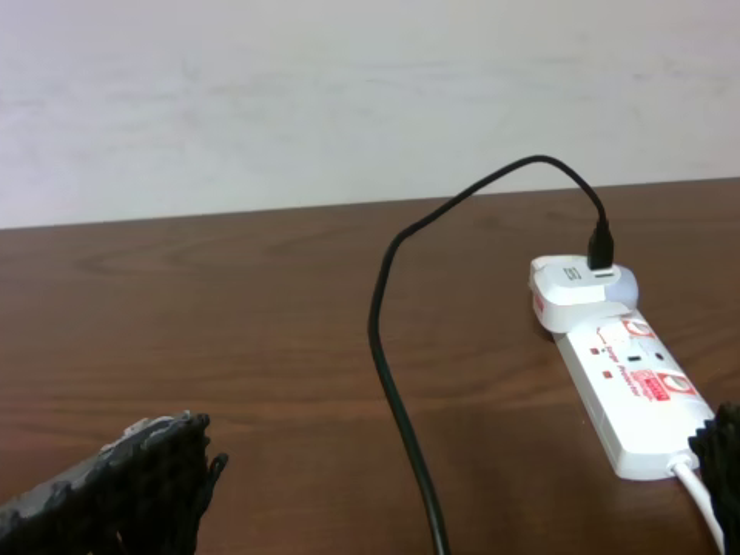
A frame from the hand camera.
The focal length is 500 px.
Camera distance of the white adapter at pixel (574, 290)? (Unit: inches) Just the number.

13.6

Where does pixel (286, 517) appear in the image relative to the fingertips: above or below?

below

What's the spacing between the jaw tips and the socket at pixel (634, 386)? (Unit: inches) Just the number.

9.3

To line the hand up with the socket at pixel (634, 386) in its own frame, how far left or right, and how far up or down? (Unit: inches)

4.4 to the right; 4.5 down

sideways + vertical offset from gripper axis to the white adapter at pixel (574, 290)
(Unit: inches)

3.5 to the right; 3.2 down

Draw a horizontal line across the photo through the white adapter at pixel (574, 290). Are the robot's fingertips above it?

no

